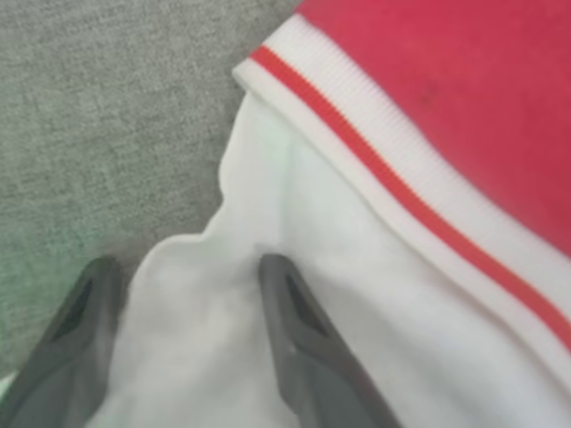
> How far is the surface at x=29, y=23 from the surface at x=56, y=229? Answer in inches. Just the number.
1.8
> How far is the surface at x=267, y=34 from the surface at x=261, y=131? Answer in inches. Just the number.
1.0
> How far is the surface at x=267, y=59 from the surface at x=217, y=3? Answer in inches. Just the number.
0.7
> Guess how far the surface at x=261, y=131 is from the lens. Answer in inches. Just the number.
4.3
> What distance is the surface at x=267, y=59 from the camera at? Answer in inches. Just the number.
4.3
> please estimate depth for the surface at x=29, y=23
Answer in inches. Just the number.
3.8
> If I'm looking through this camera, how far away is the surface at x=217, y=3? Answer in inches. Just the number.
4.3
